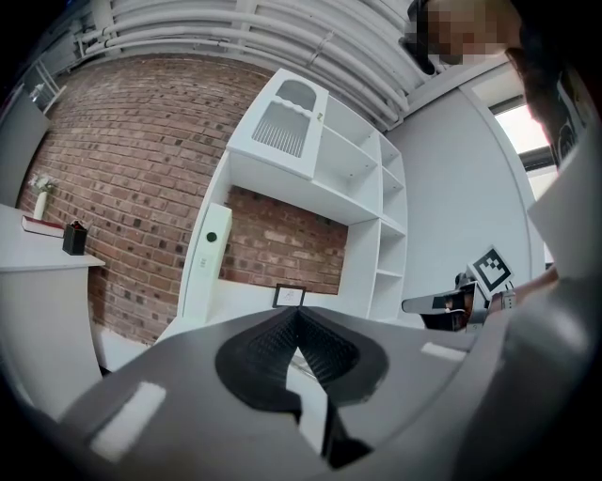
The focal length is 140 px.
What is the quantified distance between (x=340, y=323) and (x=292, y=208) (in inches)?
29.67

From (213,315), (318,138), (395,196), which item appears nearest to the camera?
(213,315)

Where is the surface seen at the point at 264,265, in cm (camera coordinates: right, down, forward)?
(-17.1, 14.1, 70.6)

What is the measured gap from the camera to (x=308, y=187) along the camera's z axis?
53.0cm

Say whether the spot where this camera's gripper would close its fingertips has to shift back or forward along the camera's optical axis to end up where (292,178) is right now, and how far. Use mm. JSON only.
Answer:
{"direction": "forward", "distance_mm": 381}

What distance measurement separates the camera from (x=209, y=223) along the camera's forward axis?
32.8 cm

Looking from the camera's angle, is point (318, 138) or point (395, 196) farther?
point (395, 196)

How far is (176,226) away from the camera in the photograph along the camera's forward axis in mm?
546

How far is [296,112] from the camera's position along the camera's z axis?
1.595 feet

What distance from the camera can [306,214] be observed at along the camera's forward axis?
0.829m

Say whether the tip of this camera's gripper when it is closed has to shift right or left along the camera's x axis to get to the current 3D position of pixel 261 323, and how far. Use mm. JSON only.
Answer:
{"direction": "left", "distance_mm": 30}

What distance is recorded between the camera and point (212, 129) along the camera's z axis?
2.059ft

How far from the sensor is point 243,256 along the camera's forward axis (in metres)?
0.664

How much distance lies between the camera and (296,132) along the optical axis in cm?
47.6

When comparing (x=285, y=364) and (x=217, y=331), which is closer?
(x=217, y=331)

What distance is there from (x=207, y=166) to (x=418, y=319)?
170.7 cm

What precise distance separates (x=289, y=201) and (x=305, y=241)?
0.252 metres

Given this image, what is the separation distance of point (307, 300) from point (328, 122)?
109.4 centimetres

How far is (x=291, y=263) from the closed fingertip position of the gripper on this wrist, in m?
0.663

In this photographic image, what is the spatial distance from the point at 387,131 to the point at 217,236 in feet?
7.388

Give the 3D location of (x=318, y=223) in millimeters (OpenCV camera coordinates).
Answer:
(122, -91, 860)

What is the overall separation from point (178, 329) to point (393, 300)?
0.971 metres

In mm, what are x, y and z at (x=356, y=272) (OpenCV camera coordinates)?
(303, 182, 693)

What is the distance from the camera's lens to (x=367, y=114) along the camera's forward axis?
1321mm

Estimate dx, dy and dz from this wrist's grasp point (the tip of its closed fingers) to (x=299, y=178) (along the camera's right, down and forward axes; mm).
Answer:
(-4, -265, 369)

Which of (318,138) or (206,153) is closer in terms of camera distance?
(318,138)

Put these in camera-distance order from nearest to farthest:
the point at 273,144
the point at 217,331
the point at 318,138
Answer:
the point at 217,331 < the point at 273,144 < the point at 318,138
